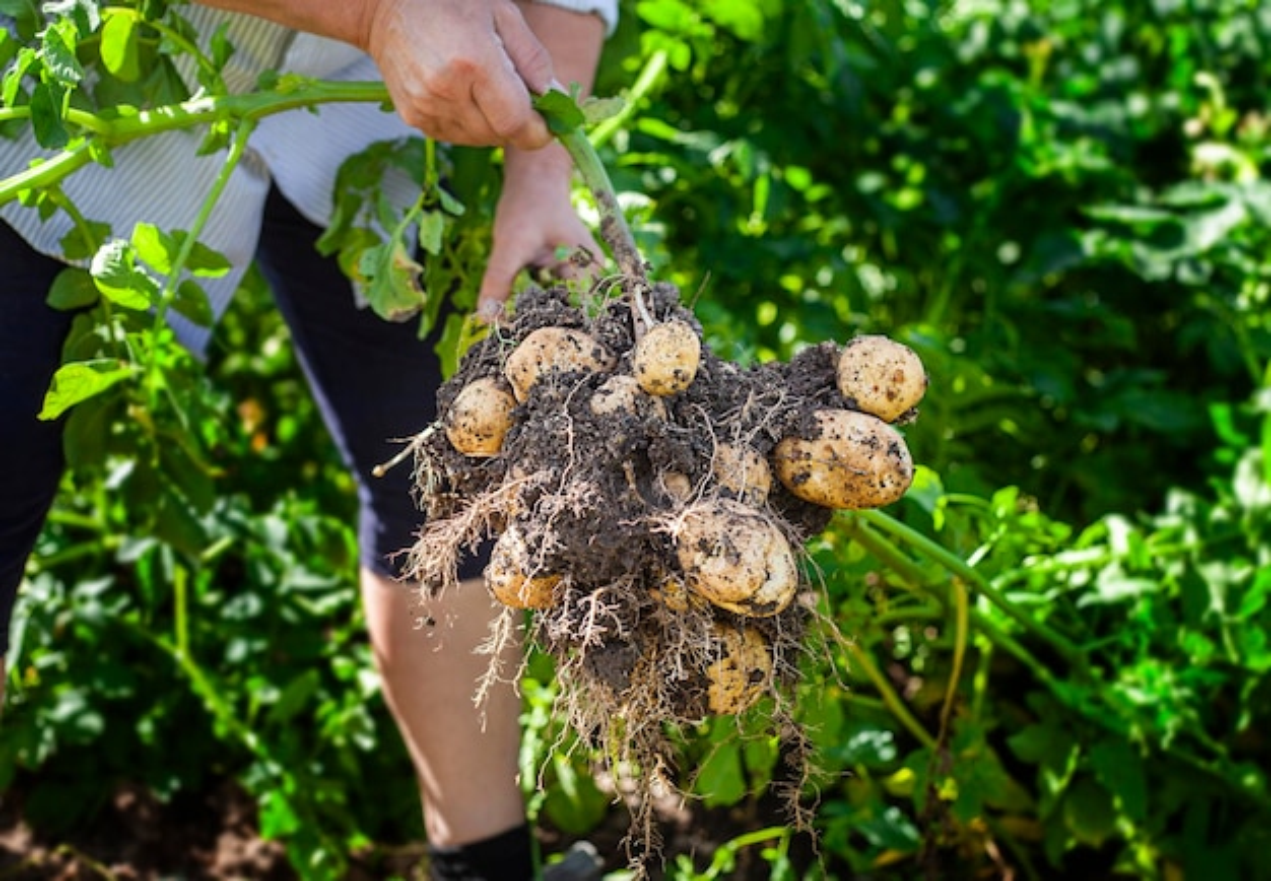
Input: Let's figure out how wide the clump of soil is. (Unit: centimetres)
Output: It's about 26 cm across.
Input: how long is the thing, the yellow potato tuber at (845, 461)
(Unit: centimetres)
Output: That's around 7 cm.
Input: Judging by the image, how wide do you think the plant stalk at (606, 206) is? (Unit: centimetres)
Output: I'd say 1 cm.
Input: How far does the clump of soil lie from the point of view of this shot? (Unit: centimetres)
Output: The camera is 107 cm from the clump of soil.
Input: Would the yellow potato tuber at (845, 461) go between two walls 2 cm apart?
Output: no
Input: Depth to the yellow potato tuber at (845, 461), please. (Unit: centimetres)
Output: 110 cm or so.
